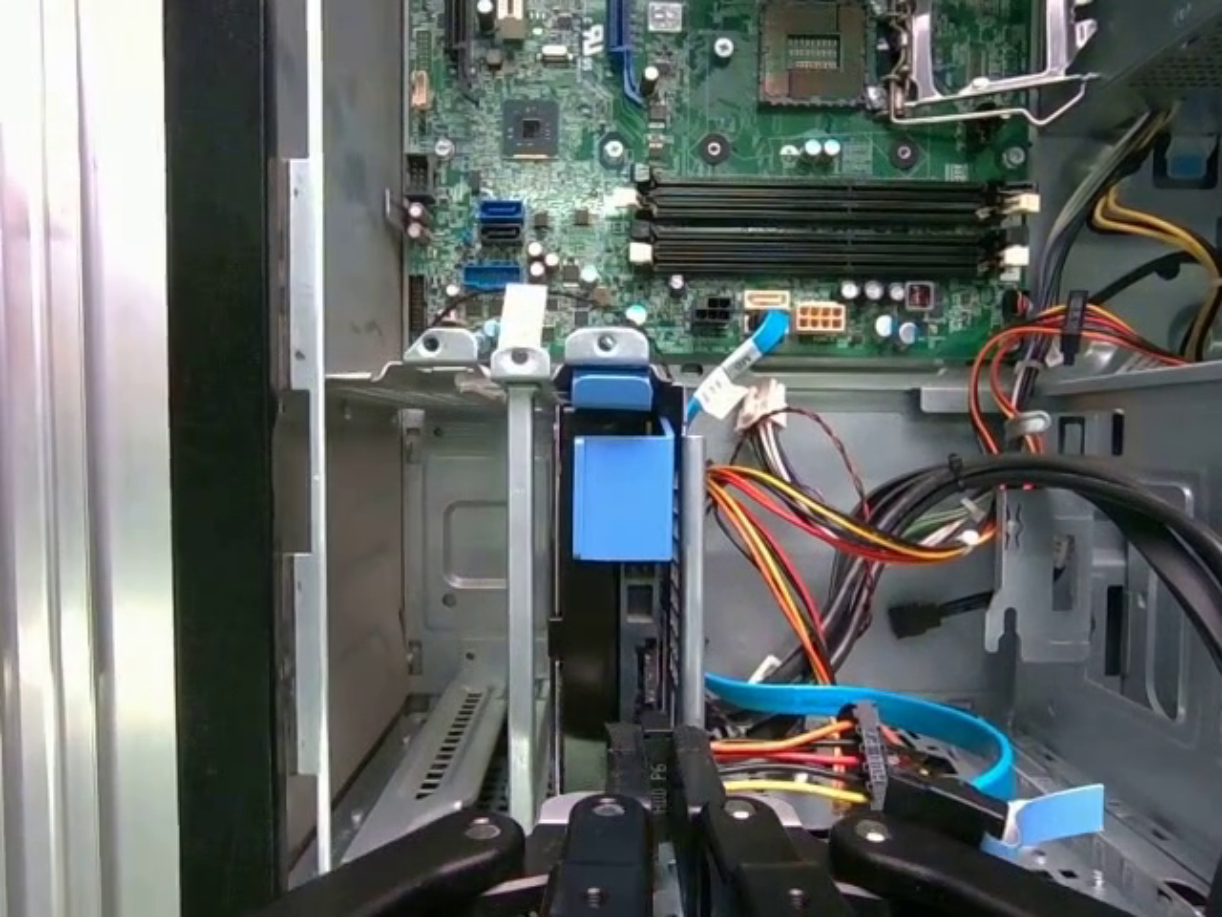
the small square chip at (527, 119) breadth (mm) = 21
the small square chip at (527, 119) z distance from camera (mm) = 290
